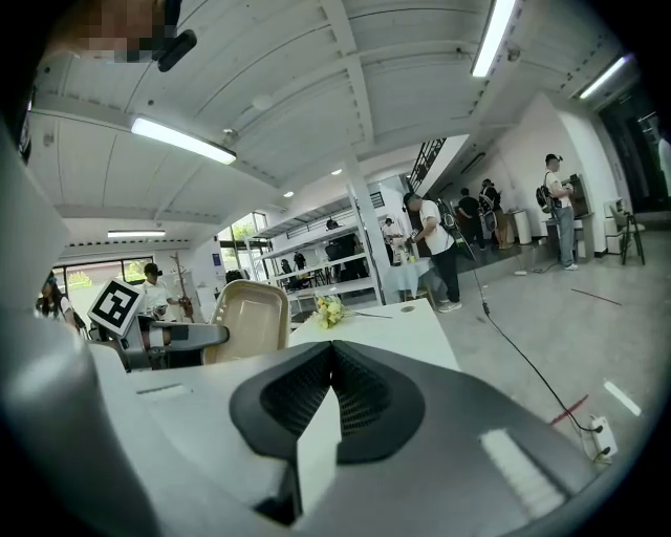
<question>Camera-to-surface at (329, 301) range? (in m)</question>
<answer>0.69 metres</answer>
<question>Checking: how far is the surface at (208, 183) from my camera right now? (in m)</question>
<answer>2.00 metres</answer>
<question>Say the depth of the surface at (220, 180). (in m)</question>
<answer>2.09 metres</answer>
